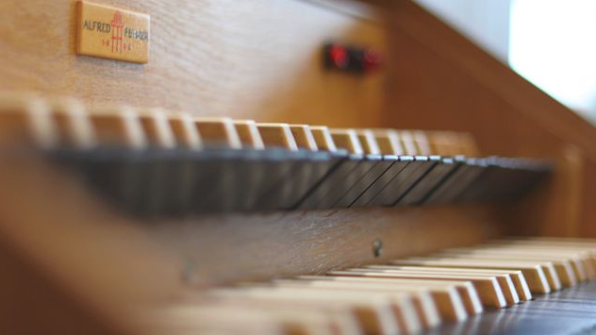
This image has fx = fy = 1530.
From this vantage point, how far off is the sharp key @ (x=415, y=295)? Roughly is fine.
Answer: 0.56 m
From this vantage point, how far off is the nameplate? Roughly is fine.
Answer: 0.68 m
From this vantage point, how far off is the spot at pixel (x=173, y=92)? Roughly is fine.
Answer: 0.74 m
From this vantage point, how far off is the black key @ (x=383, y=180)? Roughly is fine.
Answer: 0.66 m
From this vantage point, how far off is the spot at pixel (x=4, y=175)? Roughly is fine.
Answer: 0.47 m
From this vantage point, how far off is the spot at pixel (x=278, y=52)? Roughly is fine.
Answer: 0.85 m
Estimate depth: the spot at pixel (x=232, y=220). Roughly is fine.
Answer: 0.59 m
